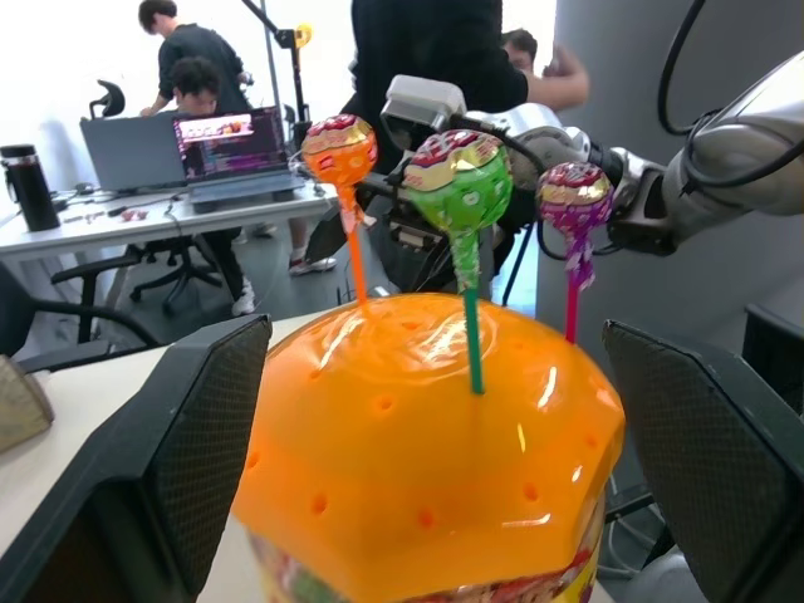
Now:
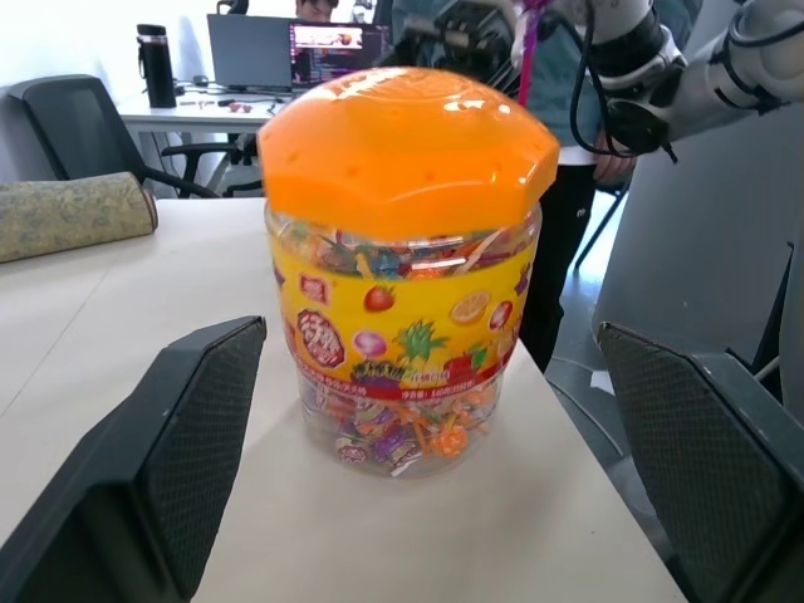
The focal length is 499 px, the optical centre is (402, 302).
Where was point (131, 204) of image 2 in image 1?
[11, 400]
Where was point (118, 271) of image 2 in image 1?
[7, 501]
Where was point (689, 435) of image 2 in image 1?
on the gripper
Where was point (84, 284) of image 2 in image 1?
out of view
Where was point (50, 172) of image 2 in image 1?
out of view
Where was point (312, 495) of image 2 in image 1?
out of view
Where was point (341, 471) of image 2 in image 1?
out of view
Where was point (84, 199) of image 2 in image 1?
out of view
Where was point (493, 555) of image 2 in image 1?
out of view
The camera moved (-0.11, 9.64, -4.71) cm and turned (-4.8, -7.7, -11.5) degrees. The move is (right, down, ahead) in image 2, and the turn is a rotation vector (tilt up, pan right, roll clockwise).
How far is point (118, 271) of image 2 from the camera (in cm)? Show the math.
In image 1: (7, 501)
Lens distortion: too large to triangulate
Depth by eye: about 49.4 cm
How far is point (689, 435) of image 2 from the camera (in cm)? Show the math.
In image 1: it moves with the camera, so can't triangulate
Depth by eye: about 7.3 cm
